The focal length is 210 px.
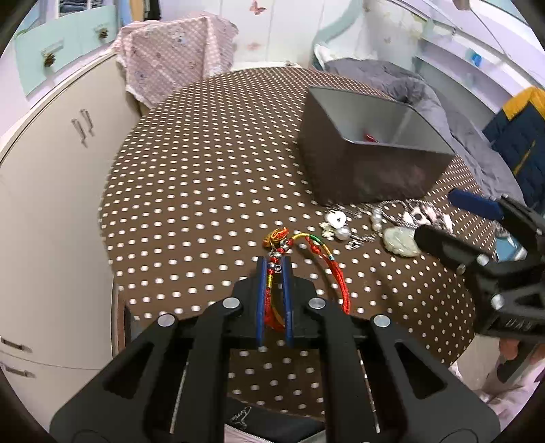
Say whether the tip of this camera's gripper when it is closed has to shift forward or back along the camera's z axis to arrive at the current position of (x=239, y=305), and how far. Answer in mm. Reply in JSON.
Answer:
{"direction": "back", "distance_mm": 53}

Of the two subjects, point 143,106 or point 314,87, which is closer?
point 314,87

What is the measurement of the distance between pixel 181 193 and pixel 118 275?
0.087 m

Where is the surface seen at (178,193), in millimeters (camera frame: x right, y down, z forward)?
(-81, -15, 168)

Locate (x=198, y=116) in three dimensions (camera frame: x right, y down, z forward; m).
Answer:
(-0.098, -0.124, 0.244)

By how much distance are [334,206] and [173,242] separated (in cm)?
13.2

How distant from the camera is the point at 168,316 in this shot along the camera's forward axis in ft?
0.219

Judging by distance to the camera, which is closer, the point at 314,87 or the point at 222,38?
the point at 314,87

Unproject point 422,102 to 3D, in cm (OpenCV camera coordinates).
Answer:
(76.0, -55.2, 76.1)

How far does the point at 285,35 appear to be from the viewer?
124.1 centimetres

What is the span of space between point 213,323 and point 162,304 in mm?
72

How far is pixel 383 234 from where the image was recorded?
16.2cm

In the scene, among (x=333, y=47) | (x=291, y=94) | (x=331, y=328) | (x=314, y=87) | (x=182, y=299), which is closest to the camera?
(x=331, y=328)

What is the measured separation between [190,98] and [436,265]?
38.2cm

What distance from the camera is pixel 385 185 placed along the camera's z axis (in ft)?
0.537

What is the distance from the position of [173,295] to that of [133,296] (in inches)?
1.26

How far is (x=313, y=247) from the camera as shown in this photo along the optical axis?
0.488 feet

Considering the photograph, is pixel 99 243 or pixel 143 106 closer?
pixel 99 243

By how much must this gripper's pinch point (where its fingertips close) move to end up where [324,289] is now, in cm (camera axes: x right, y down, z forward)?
(3.5, 1.8, 0.3)

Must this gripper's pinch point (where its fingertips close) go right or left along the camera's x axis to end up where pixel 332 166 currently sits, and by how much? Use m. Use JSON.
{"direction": "right", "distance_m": 0.042}

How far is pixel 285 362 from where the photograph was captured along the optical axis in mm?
102

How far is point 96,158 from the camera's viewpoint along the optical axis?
57.8cm

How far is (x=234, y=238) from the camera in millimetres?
149

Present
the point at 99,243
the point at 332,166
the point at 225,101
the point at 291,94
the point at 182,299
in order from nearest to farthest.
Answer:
1. the point at 182,299
2. the point at 332,166
3. the point at 225,101
4. the point at 291,94
5. the point at 99,243

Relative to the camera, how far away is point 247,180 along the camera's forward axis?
183 mm

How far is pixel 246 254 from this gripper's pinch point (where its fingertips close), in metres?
0.022

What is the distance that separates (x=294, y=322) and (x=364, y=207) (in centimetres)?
13.7
